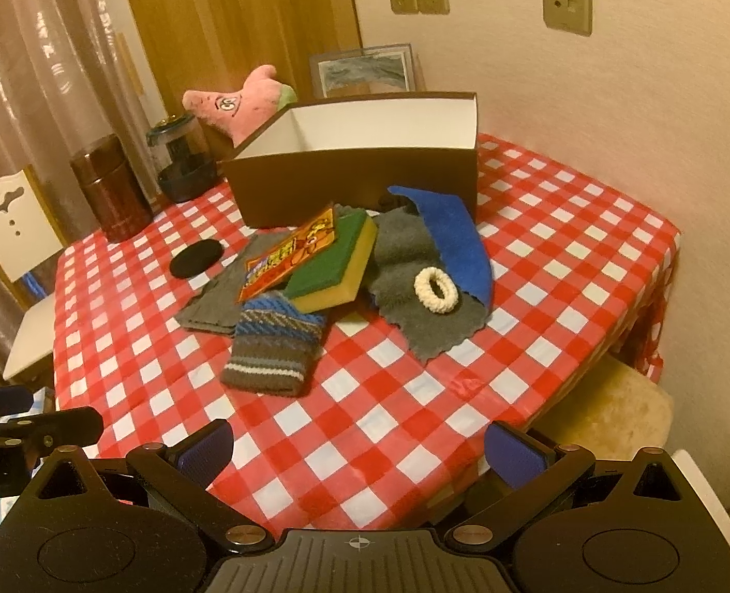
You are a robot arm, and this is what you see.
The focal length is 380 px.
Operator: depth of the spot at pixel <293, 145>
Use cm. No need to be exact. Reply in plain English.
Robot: From the lens, the spot at pixel <293, 145> is about 68cm away.
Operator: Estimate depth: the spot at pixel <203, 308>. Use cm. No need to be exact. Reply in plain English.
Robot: In this image, the depth of the spot at pixel <203, 308> is roughly 44cm.
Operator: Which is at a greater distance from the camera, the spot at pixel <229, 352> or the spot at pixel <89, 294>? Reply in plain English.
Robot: Out of the spot at pixel <229, 352> and the spot at pixel <89, 294>, the one further from the camera is the spot at pixel <89, 294>.
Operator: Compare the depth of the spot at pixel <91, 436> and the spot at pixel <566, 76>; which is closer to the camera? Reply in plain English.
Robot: For the spot at pixel <91, 436> versus the spot at pixel <566, 76>, closer to the camera is the spot at pixel <91, 436>.
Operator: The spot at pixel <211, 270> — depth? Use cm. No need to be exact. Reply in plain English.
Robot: The estimated depth of the spot at pixel <211, 270> from the camera is 51cm.
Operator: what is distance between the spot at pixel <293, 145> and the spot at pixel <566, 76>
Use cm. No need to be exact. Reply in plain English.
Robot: The direct distance between the spot at pixel <293, 145> and the spot at pixel <566, 76> works out to 50cm.
